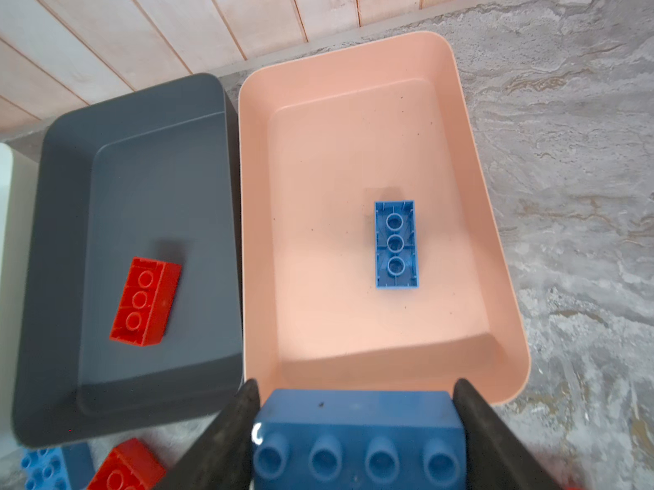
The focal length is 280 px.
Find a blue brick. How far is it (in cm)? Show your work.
Position in the image: (356, 432)
Edges: (251, 439), (465, 439)
Span in the image = 465 - 251 = 214 px
Actual span ~ 5.8 cm
Distance from the camera = focal length * actual span / span in the image = 280 * 5.8 / 214 = 7.6 cm
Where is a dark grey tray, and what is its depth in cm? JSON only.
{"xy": [62, 208], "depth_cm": 26.6}
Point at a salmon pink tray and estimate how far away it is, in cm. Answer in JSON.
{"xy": [499, 294], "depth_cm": 19.5}
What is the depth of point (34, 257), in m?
0.24
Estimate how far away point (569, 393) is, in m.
0.20
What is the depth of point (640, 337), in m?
0.20
